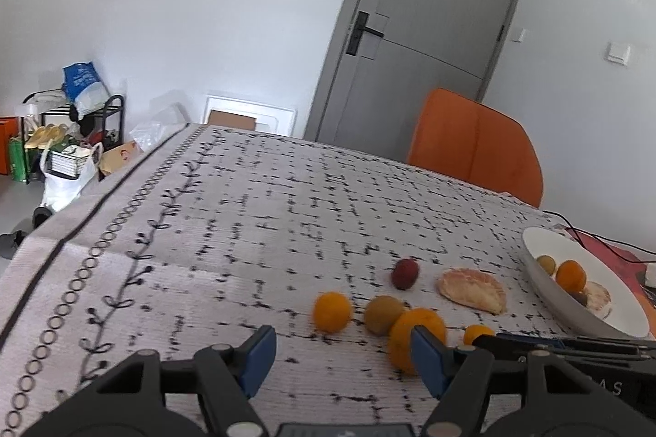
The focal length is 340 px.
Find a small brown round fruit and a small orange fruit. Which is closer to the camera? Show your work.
Small brown round fruit: at (405, 273), depth ≈ 26.2 cm
Small orange fruit: at (331, 310), depth ≈ 20.1 cm
Comparison: 20.1 < 26.2
Answer: small orange fruit
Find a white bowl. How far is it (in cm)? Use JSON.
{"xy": [626, 320], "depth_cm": 30.9}
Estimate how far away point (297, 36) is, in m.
1.416
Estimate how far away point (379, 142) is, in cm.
178.5
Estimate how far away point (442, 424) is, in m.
0.062
